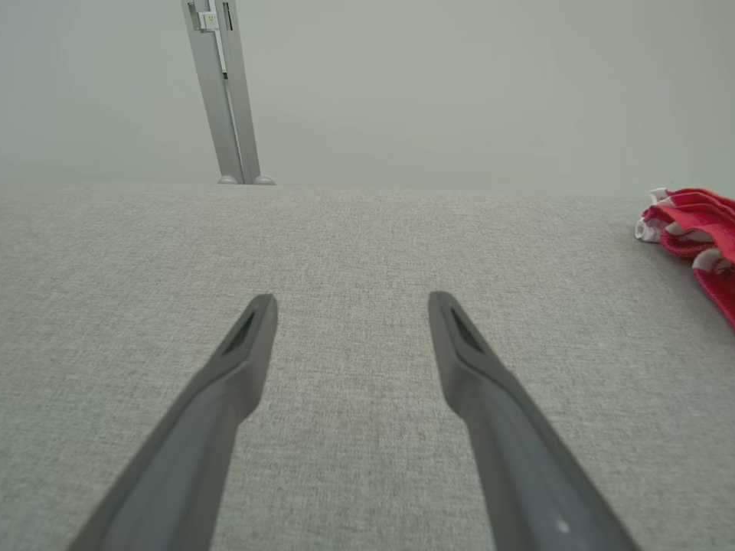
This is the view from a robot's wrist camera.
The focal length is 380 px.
What's the range from the camera to point 37,330, in centimetres? Use a full sentence.
Answer: From the lens, point 37,330 is about 18.2 cm away.
Verify: point 11,439 has smaller depth from the camera than point 302,213. Write 1 for yes and 0 for no.
Answer: 1
Of point 681,274 and point 705,402, which lies nearer to the camera? Use a full sentence.
Answer: Of point 705,402 and point 681,274, the one nearer the lens is point 705,402.
Estimate depth: point 367,167. Use centimetres. Use a full sentence.
Answer: Along the camera's viewing axis, point 367,167 is 66.5 cm out.
Can you tell how far point 238,147 is from the camera, in centimetres? Use a full sentence.
Answer: In this image, the depth of point 238,147 is roughly 64.4 cm.
If I drew a straight line from point 367,167 to point 705,402, how long would it be, in centimetres? Use a full sentence.
Answer: Measured in 3D, the distance from point 367,167 to point 705,402 is 56.9 cm.
